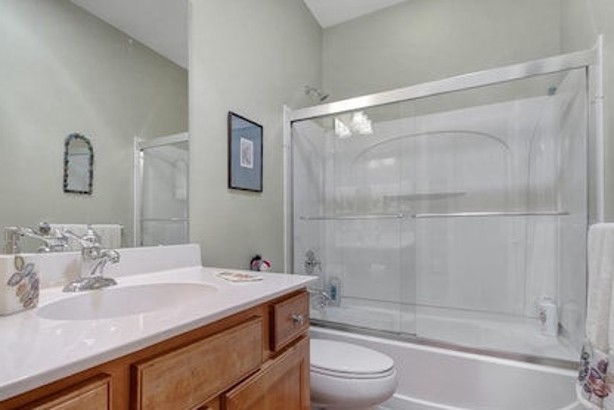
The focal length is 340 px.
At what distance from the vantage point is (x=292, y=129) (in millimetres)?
2267

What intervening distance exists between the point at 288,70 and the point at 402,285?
1602mm

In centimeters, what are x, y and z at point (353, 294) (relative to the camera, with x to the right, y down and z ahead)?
(30, 65, 246)

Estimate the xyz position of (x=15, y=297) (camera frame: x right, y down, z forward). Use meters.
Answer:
(-0.58, 0.18, 0.57)

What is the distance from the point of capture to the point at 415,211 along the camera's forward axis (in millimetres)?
2435

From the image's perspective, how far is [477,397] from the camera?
5.39ft

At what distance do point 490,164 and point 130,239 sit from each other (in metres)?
2.22

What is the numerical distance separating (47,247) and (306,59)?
7.14 ft

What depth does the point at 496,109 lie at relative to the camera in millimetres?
2365

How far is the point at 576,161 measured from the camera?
1.93m

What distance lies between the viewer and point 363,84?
2718mm

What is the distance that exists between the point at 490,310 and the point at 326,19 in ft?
7.73

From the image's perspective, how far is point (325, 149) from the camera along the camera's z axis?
2.57 meters

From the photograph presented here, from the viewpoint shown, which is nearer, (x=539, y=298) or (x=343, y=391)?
(x=343, y=391)

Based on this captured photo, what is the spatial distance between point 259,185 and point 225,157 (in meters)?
0.32

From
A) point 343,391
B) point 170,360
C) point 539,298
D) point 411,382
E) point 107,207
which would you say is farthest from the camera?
point 539,298

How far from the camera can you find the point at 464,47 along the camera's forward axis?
2509 millimetres

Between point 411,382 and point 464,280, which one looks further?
point 464,280

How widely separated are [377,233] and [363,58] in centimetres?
132

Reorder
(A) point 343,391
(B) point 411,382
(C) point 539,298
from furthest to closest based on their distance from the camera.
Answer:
1. (C) point 539,298
2. (B) point 411,382
3. (A) point 343,391

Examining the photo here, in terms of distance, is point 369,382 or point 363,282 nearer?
point 369,382

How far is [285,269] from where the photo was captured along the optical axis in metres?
2.18

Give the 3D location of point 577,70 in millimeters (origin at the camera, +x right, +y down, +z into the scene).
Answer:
(1194, -597, 1837)
